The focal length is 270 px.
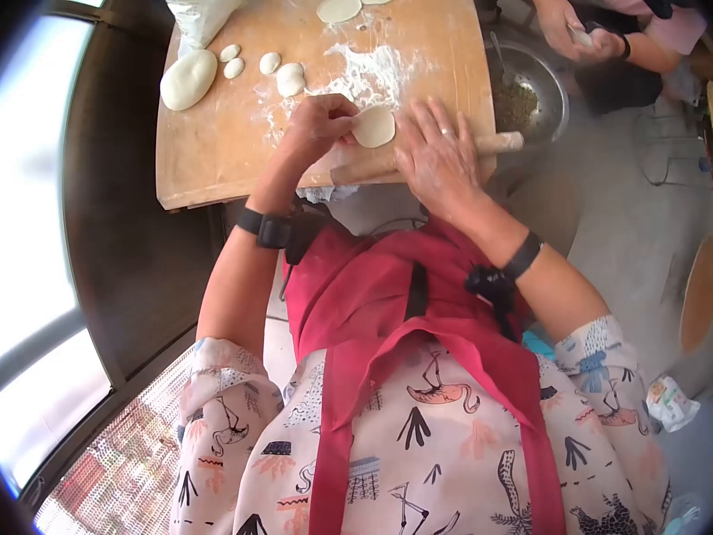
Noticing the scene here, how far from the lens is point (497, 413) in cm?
16.4

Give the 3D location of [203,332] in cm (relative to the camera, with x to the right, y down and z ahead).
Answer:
(-16.7, 6.9, 25.8)

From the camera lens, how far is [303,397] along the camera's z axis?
213 millimetres

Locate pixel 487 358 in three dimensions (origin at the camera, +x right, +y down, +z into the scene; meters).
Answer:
(0.109, 0.076, 0.201)

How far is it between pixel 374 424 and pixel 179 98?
21.65 inches

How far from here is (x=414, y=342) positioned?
0.245 m

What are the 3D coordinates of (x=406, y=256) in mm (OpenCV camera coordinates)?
(83, -17, 447)

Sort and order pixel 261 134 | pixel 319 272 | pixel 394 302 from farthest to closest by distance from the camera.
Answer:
pixel 319 272 → pixel 261 134 → pixel 394 302

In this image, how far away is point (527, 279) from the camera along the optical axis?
0.258 m

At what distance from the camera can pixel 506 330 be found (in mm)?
339

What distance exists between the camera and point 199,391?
19.7 centimetres

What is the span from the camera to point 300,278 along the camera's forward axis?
45.2 centimetres

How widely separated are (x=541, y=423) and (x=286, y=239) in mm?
282

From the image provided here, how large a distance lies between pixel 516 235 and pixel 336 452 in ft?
0.884

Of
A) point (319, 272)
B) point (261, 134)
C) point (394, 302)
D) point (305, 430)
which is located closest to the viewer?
point (305, 430)

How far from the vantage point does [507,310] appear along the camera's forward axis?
32.3cm

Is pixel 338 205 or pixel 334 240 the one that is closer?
pixel 334 240

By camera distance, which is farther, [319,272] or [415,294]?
[319,272]

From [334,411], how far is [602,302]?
0.313m

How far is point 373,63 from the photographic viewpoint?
322 mm

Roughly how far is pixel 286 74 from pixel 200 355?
396 mm

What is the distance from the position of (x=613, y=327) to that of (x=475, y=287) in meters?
0.180

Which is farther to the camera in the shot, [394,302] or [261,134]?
[261,134]
